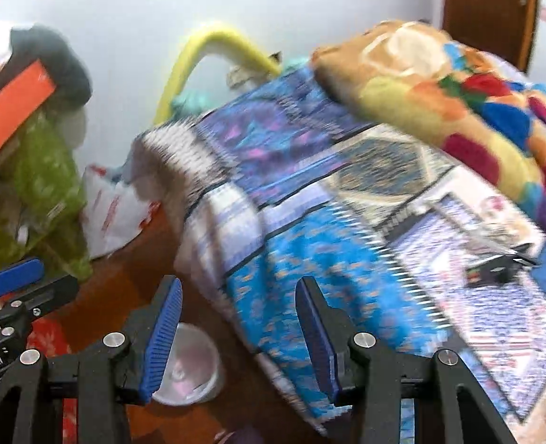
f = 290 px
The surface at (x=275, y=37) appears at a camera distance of 122.9 cm.
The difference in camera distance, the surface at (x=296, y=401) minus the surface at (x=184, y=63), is -64.1 cm.
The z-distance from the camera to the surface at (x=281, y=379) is 36.7 cm.
